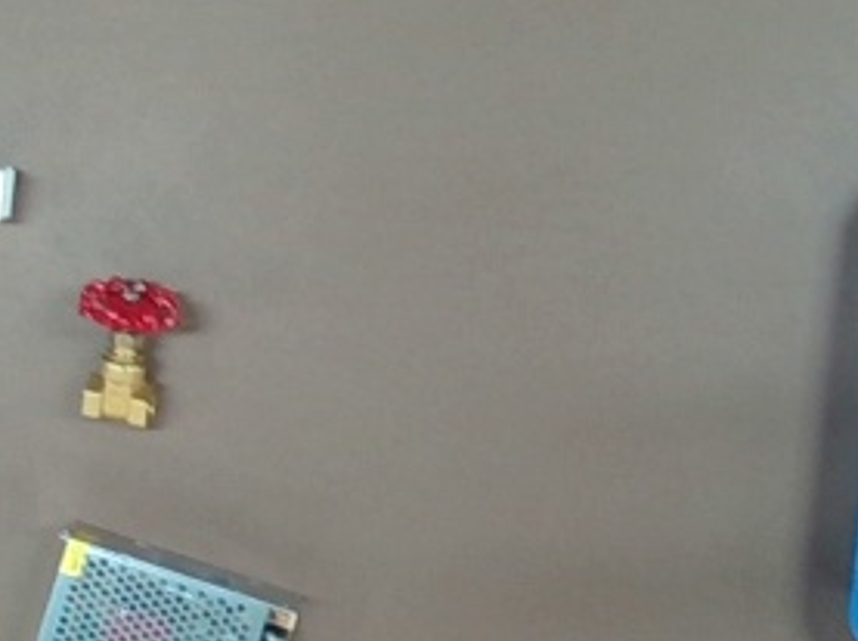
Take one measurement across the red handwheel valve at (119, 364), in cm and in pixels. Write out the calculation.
True size ≈ 7.2 cm
Opposite edges: (110, 418), (135, 281)
Size in the image = √((135 - 110)² + (418 - 281)²) = 139 px
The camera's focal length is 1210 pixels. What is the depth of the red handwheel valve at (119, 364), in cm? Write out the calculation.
Distance from the camera = focal length · true size / size in the image = 1210 · 7.2 / 139 = 62.7 cm
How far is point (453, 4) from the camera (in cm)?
60.9
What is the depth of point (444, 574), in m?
0.657
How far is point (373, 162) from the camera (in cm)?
62.2
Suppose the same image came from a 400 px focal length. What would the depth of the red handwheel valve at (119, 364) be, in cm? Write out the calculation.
Distance from the camera = focal length · true size / size in the image = 400 · 7.2 / 139 = 20.7 cm
